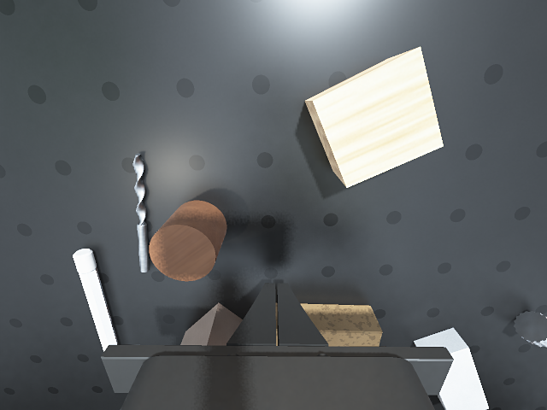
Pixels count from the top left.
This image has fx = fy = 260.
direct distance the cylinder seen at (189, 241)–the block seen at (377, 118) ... 0.094m
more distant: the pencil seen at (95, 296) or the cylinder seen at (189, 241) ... the pencil
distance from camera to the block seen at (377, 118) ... 0.098m
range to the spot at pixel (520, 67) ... 0.115m
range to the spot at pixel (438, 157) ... 0.131m
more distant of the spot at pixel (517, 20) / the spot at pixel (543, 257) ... the spot at pixel (543, 257)
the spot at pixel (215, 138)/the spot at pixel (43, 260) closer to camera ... the spot at pixel (215, 138)
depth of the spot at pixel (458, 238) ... 0.149m
